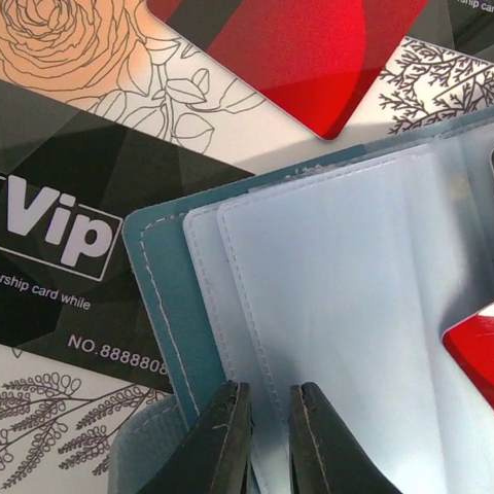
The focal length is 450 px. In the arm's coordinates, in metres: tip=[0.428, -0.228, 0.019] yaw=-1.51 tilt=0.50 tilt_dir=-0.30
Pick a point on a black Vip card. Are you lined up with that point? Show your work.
Black Vip card: at (32, 172)
Spot straight below the gripper: (270, 404)
Offset right in the image: about -0.051 m
Offset up in the image: about 0.051 m
Image right, in the arm's axes = (cos(yaw), sin(yaw)) = (cos(-1.51), sin(-1.51)) = (0.061, -0.998)
Image up, in the arm's axes = (-sin(yaw), cos(yaw)) = (0.998, 0.061)
Move = offset right * image right + offset up * image up = -0.051 * (0.061, -0.998) + 0.051 * (0.998, 0.061) = (0.048, 0.054) m
Target = tip + move = (0.428, -0.228) + (0.048, 0.054) = (0.476, -0.174) m
Distance to move = sqrt(0.048^2 + 0.054^2) = 0.072 m
Lined up (within 0.02 m)? 0.072 >= 0.02, so no
